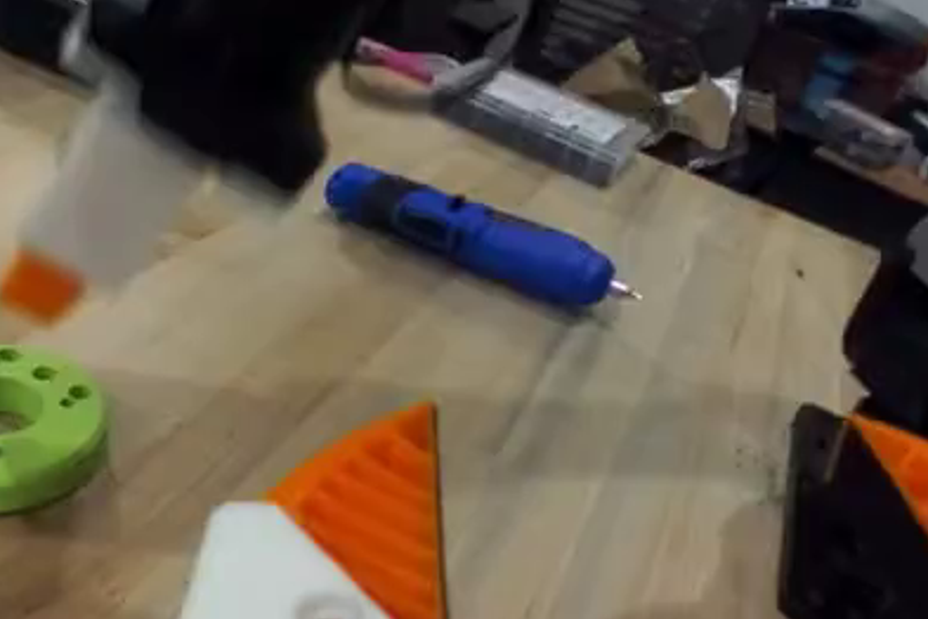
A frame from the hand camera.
[request] Need depth of the blue screwdriver from the camera. Use inches. Roughly is fine.
[reply] The camera is 22 in from the blue screwdriver.
[request] Give the true size of the blue screwdriver along its longest axis. Use inches. Roughly is fine.
[reply] 9 in end to end.
[request] Could a parallel gripper set to 0.8 in close around the blue screwdriver?
[reply] No.
